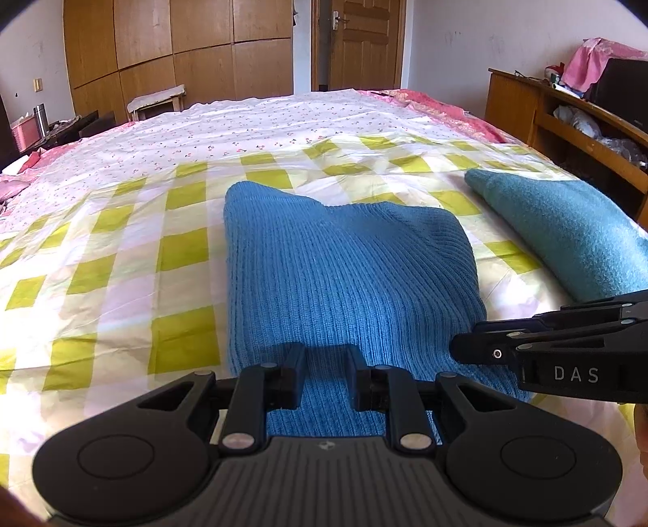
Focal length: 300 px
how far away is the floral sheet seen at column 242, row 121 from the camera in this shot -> 690 mm or so.
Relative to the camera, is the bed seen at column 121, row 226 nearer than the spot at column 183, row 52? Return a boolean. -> True
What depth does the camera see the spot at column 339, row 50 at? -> 2048 mm.
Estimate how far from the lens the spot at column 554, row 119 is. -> Somewhere near 885 mm.
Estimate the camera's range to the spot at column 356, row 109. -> The camera is 708 mm from the spot at column 356, row 109.
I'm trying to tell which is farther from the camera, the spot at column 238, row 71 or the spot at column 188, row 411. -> Farther: the spot at column 238, row 71
